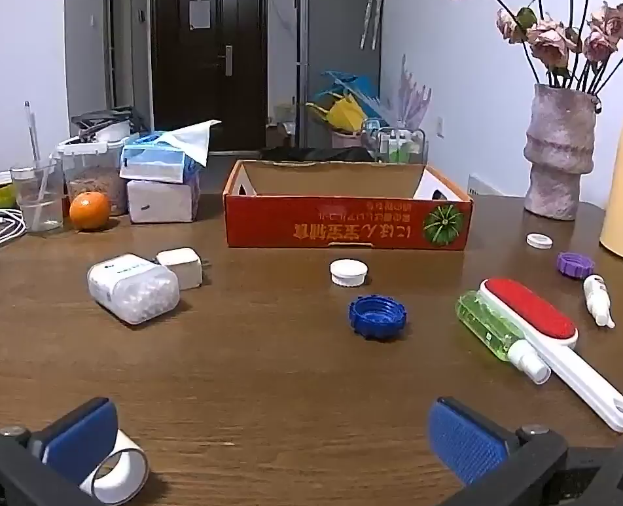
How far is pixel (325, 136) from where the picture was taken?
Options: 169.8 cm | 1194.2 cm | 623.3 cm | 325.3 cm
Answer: 325.3 cm
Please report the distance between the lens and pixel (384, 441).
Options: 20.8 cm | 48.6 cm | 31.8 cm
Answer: 31.8 cm
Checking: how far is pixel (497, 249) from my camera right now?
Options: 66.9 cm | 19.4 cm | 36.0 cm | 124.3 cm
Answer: 66.9 cm
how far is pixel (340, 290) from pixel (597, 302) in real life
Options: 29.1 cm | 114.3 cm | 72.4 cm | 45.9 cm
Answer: 29.1 cm
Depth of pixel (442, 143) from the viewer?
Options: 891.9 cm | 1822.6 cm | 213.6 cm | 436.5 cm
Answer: 213.6 cm
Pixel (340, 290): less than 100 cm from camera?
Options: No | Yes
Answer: Yes
